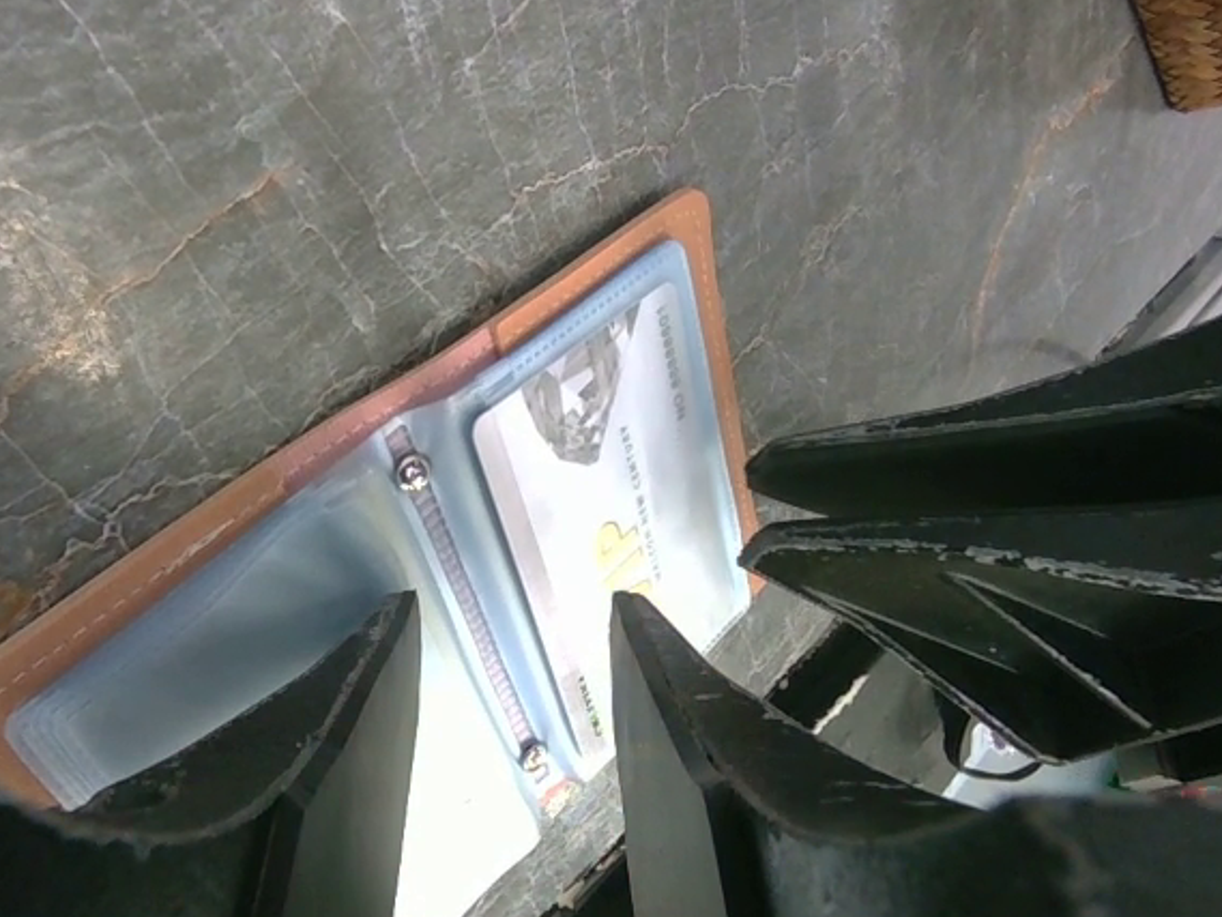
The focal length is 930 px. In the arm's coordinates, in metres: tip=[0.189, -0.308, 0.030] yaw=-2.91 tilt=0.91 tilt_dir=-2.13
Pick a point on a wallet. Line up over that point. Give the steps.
Wallet: pixel (520, 486)
Where the gripper would land: (451, 589)
Offset right in the picture ≈ 0.015 m
Offset up in the picture ≈ 0.016 m
Picture right, in the arm's axes = (cos(yaw), sin(yaw)) = (cos(-2.91), sin(-2.91)) = (-0.973, -0.230)
Picture up, in the arm's axes = (-sin(yaw), cos(yaw)) = (0.230, -0.973)
Move = offset right · picture right + offset up · picture up = 0.015 · (-0.973, -0.230) + 0.016 · (0.230, -0.973) = (-0.011, -0.019) m
New position = tip + move = (0.189, -0.308) + (-0.011, -0.019) = (0.178, -0.327) m
Length of the move = √((-0.011)² + (-0.019)²) = 0.022 m
Lined up already (within 0.02 m)? 0.022 ≥ 0.02, so no
